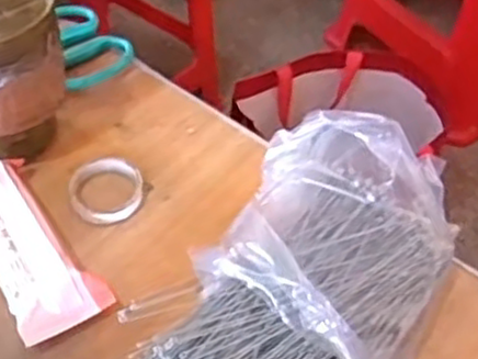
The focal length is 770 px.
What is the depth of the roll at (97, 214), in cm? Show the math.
Edge pixels: (68, 191), (146, 191)
True size ≈ 5.0 cm
Size in the image = 146 - 68 = 78 px
Distance = focal length × true size / size in the image = 770 × 5.0 / 78 = 49.4 cm
